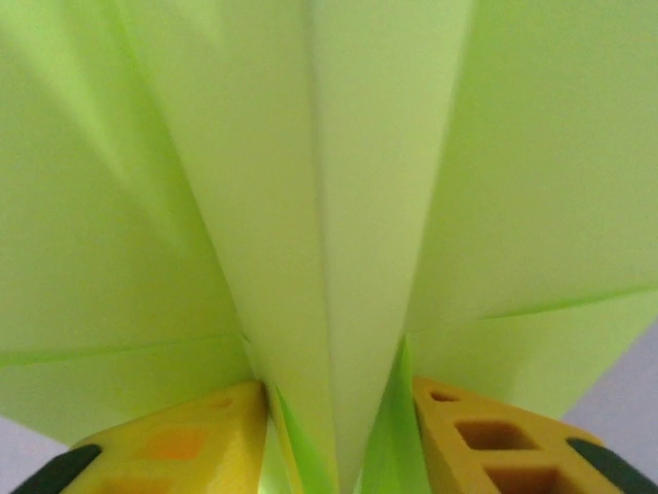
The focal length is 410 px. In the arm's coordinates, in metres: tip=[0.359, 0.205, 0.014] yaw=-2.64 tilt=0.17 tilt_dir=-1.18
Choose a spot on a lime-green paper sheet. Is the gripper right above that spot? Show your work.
Lime-green paper sheet: pixel (478, 206)
Spot straight below the gripper: (330, 400)
Error right in the picture ≈ 0.027 m
Error up in the picture ≈ 0.046 m
Picture right, in the arm's axes = (cos(yaw), sin(yaw)) = (cos(-2.64), sin(-2.64)) = (-0.877, -0.481)
Picture up, in the arm's axes = (-sin(yaw), cos(yaw)) = (0.481, -0.877)
Move = error right × picture right + error up × picture up = 0.027 × (-0.877, -0.481) + 0.046 × (0.481, -0.877) = (-0.002, -0.053) m
New position = tip + move = (0.359, 0.205) + (-0.002, -0.053) = (0.357, 0.152) m
Length of the move = √((-0.002)² + (-0.053)²) = 0.053 m
Lined up (within 0.02 m)? 0.053 ≥ 0.02, so no
